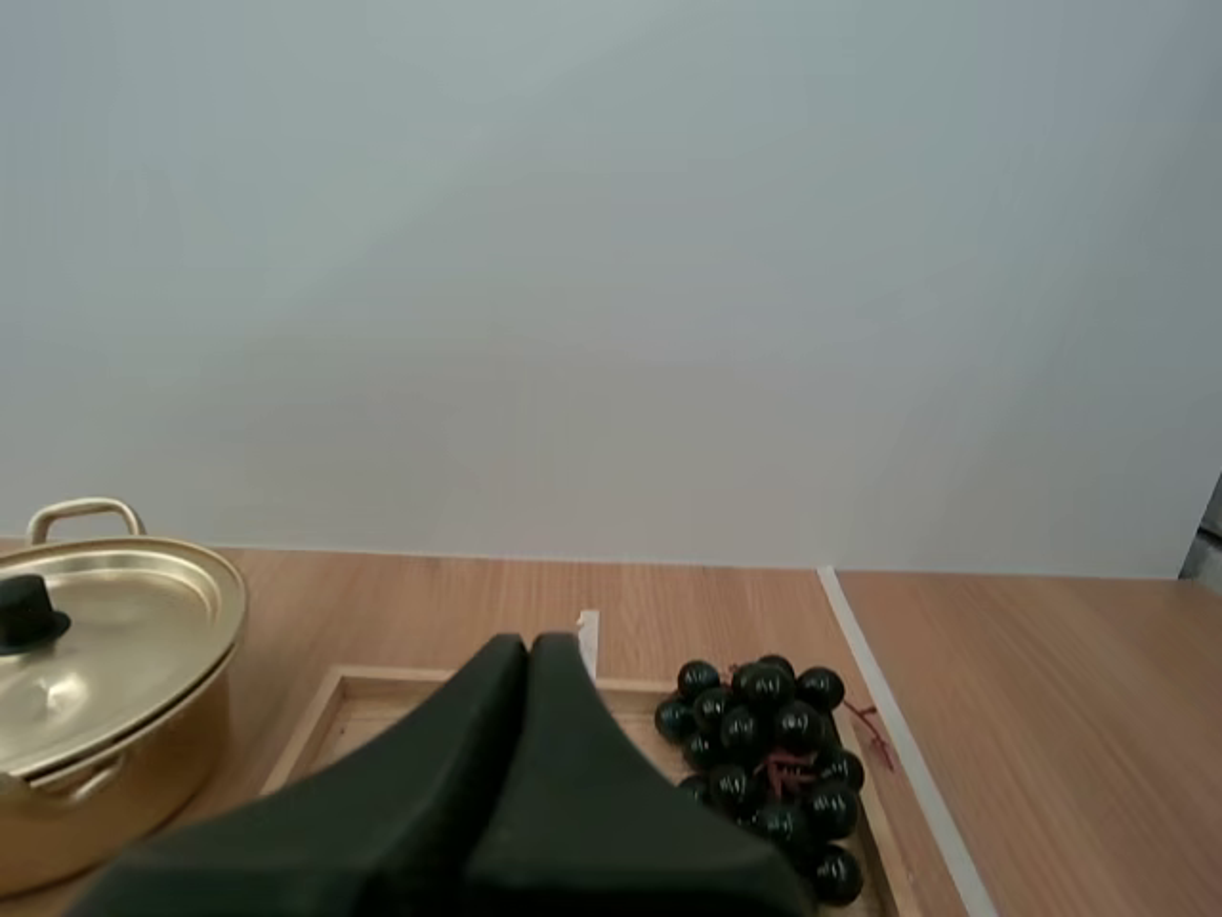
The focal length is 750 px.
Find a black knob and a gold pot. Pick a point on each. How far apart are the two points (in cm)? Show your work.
Black knob: at (31, 625), depth ≈ 30.3 cm
Gold pot: at (111, 686), depth ≈ 29.1 cm
Offset across the image ≈ 4.6 cm
Depth offset = 30.3 - 29.1 = 1.2 cm
Distance = sqrt(offset across the image^2 + depth offset^2) = sqrt(4.6^2 + 1.2^2) = 4.8 cm
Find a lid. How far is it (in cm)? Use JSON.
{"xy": [142, 616], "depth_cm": 33.2}
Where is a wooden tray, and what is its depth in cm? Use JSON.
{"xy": [358, 702], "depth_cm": 37.5}
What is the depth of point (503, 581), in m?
0.497
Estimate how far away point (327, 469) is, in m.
0.497
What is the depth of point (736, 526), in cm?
51.0
